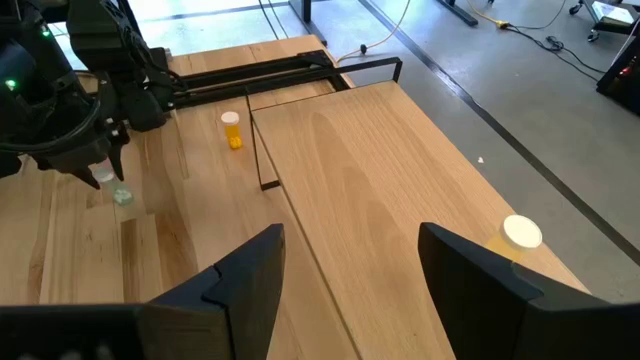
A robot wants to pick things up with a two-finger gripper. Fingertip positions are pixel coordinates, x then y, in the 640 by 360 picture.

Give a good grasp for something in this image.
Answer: [[218, 132], [247, 131]]

